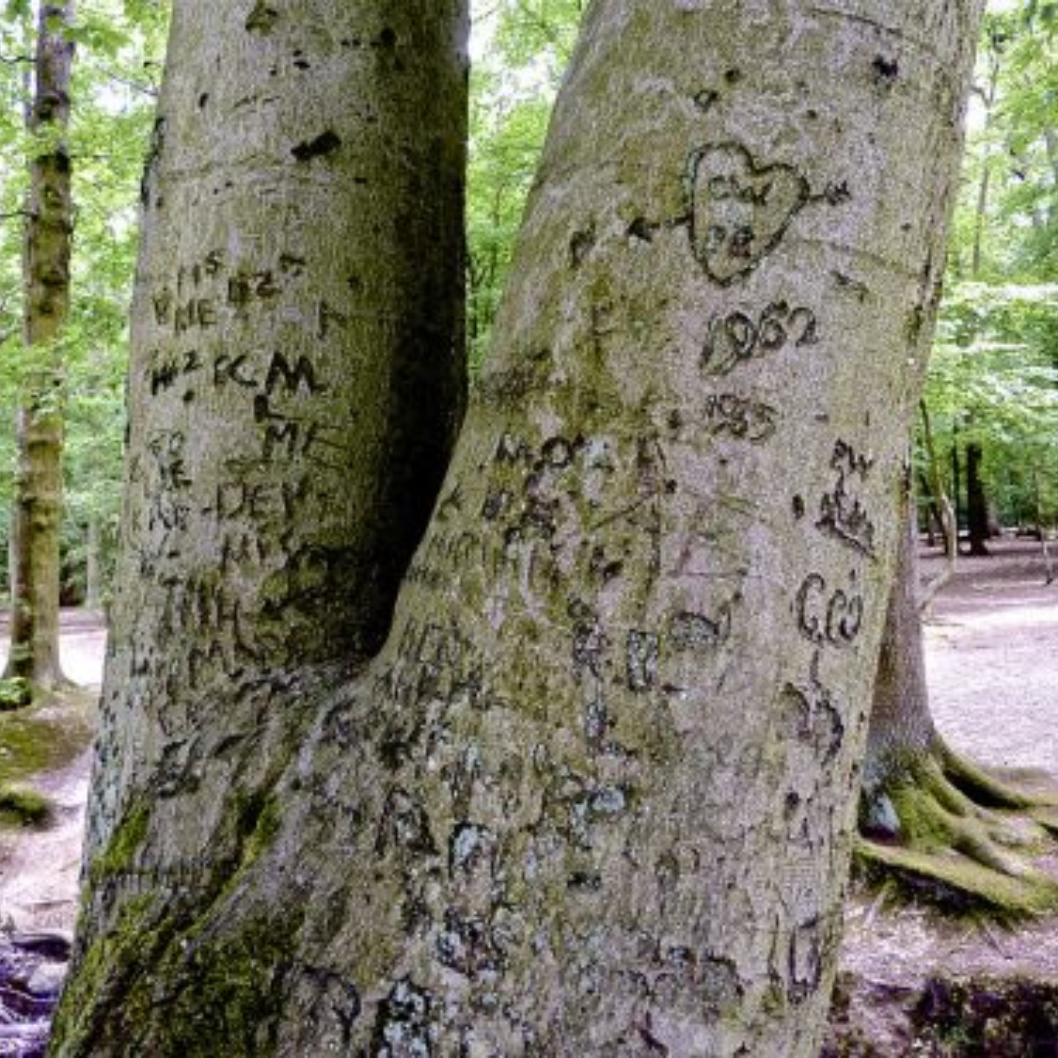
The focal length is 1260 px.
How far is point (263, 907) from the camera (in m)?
1.458
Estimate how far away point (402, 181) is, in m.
1.712
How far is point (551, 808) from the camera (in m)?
1.384
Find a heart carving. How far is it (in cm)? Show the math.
Pixel: (740, 210)
Edge pixels: (723, 283), (749, 153)
Apparent size = √((749 - 723)² + (283 - 153)²) = 133 px
True size ≈ 15.0 cm
Distance = focal length · true size / apparent size = 1260 · 15.0 / 133 = 142.1 cm
